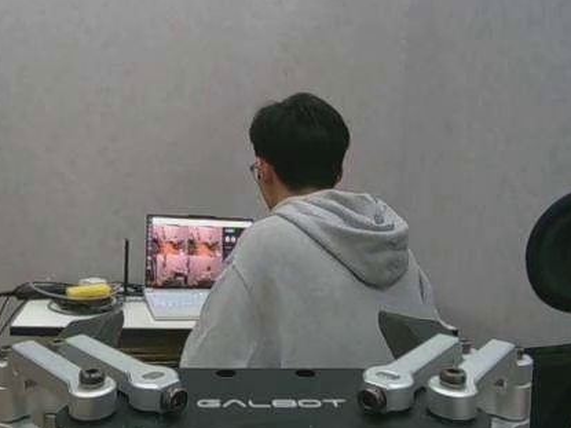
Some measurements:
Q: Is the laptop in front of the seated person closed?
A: No, the laptop is open with its screen on.
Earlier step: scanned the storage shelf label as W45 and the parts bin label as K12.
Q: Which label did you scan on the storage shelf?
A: W45
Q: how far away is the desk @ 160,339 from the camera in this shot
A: 136 centimeters
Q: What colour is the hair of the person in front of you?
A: Black
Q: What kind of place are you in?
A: You are indoors, in a room with a plain grey wall behind a desk.
